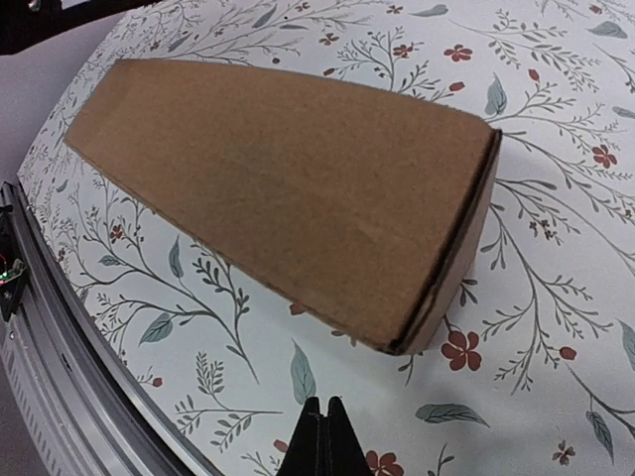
How far does pixel (252, 29) lie from the point of view of this shot? -> 10.0 inches
Point to the box. -> (288, 178)
